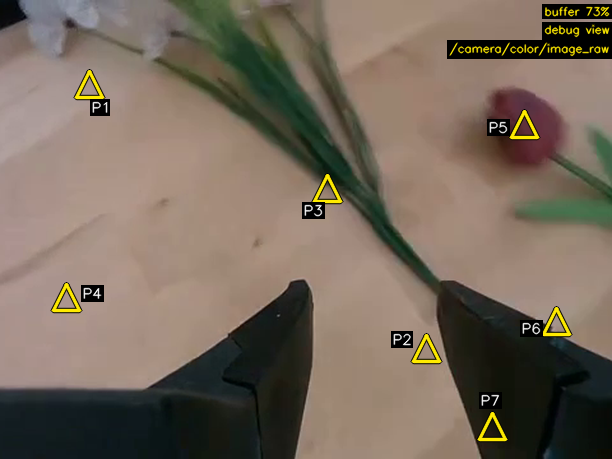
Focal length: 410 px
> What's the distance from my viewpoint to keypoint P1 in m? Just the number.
0.223
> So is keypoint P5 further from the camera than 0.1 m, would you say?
Yes
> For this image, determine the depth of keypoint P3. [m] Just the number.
0.221
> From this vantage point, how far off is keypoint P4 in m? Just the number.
0.201
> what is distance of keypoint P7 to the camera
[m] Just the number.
0.073
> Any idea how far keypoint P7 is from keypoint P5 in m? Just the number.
0.181
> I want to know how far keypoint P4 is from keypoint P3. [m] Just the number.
0.137
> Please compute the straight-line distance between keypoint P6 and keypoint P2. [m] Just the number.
0.077
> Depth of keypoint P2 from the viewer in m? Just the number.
0.209
